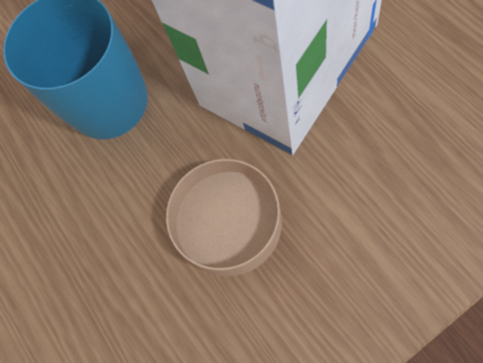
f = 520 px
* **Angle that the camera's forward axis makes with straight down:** 21°
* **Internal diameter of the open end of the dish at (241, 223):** 7.6 cm
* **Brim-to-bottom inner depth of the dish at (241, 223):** 2.3 cm
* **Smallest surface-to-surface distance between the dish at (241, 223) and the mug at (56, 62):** 7.2 cm
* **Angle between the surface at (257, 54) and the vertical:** 0°
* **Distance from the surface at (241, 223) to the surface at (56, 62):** 19.4 cm
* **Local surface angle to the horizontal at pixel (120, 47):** 90°
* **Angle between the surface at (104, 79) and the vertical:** 0°
